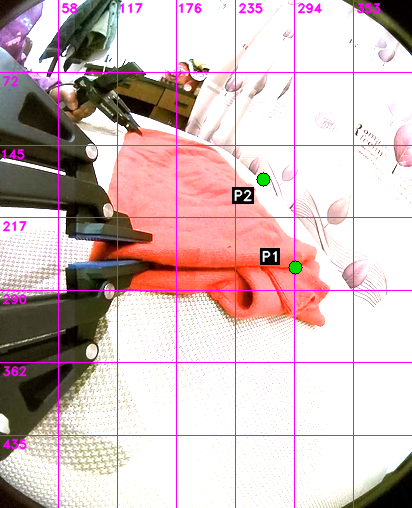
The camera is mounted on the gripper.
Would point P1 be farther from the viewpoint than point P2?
no
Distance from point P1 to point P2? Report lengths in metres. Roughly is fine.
0.56
